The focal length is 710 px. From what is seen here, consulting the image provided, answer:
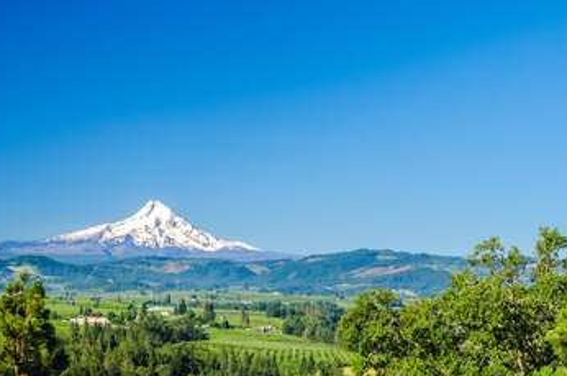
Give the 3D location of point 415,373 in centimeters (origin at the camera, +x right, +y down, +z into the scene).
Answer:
(362, 509, 1930)

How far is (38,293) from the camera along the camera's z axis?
32.3m

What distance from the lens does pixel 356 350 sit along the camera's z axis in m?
23.5

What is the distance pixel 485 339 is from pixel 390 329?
356cm

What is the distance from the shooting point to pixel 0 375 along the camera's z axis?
101ft

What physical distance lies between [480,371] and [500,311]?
1.77m

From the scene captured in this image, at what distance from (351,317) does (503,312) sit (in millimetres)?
5136

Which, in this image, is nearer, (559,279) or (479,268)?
(559,279)

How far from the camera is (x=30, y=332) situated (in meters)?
31.5

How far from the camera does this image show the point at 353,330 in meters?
23.1

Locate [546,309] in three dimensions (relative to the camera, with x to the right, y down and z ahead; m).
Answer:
(7.24, 3.35, 19.49)

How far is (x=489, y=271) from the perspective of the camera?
914 inches

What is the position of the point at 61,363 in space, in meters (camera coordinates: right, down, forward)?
(-10.43, 8.25, 33.10)

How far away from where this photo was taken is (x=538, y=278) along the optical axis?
21.2m

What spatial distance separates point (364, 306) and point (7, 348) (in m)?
17.7

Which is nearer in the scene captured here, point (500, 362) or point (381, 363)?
point (500, 362)

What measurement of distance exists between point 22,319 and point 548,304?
22461mm

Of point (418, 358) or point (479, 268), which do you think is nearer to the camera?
point (418, 358)

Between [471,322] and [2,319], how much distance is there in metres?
21.2

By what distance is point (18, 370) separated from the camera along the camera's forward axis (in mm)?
31321

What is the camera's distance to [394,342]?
22184 mm
